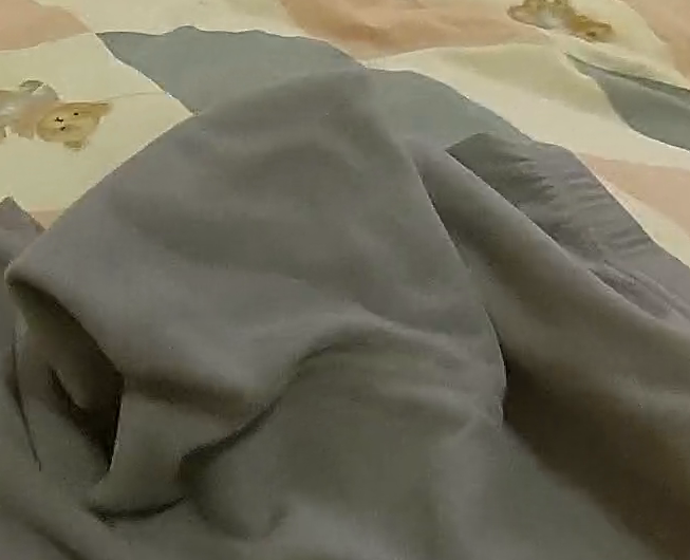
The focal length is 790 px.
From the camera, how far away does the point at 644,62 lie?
1.574 ft

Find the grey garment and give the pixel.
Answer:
[282, 404]

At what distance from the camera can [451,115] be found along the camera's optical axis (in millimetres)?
367

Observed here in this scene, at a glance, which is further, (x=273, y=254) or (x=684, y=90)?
(x=684, y=90)

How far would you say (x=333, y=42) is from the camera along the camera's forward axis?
1.390 feet

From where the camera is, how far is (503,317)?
0.23 meters

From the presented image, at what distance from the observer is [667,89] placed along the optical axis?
1.549 ft

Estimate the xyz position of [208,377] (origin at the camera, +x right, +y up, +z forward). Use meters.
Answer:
(-0.035, -0.024, 0.196)

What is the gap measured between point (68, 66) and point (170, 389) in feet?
0.78

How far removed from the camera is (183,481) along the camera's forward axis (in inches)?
8.02

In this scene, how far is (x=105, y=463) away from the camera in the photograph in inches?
8.09

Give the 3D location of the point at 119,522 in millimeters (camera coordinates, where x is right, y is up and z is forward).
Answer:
(-62, -64, 200)

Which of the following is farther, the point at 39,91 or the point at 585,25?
the point at 585,25

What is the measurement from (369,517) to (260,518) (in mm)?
29

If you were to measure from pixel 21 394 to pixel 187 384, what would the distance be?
53mm

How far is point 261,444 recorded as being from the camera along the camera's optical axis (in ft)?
0.67

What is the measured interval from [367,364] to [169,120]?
0.592ft
